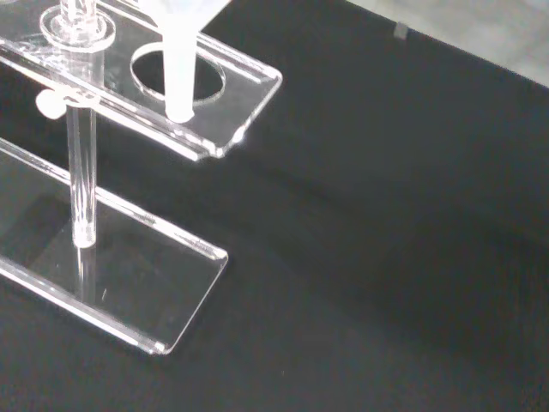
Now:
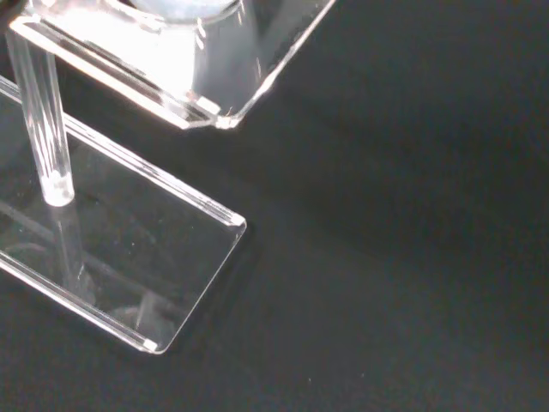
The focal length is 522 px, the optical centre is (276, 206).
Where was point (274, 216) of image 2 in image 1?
[249, 251]
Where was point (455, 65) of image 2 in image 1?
[385, 136]
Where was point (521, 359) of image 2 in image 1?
[447, 351]
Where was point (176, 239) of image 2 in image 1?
[174, 269]
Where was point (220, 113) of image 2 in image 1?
[215, 147]
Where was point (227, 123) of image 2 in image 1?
[220, 153]
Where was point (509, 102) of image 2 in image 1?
[429, 162]
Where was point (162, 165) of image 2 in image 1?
[160, 216]
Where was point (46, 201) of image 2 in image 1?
[75, 243]
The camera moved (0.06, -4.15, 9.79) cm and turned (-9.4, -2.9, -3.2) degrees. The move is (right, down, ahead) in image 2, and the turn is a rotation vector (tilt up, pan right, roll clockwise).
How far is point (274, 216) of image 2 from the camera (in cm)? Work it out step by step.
Same point in image 1: (249, 251)
Lens distortion: small
Without the rotation = (249, 251) rotated by (9.4, 2.9, 3.2) degrees = (275, 164)
Parallax in y = 164 - 216 = -52 px
Pixels from centre = 164 - 206 = -42 px
Depth = (focal length * move down - pixels from centre * move ahead) / parallax = (522 * (-4.15) - (-42) * 9.79) / (-52) = (-2166.3 - (-411.18)) / (-52) = -1755.12 / (-52) = 33.8 cm
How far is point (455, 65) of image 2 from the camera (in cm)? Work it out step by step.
Same point in image 1: (385, 136)
Lens distortion: small
Without the rotation = (385, 136) rotated by (9.4, 2.9, 3.2) degrees = (424, 52)
Parallax in x = 424 - 455 = -31 px
Pixels from centre = 424 - 276 = 148 px
Depth = (focal length * move right - pixels from centre * move ahead) / parallax = (522 * 0.06 - 148 * 9.79) / (-31) = (31.32 - 1448.92) / (-31) = -1417.6 / (-31) = 45.7 cm
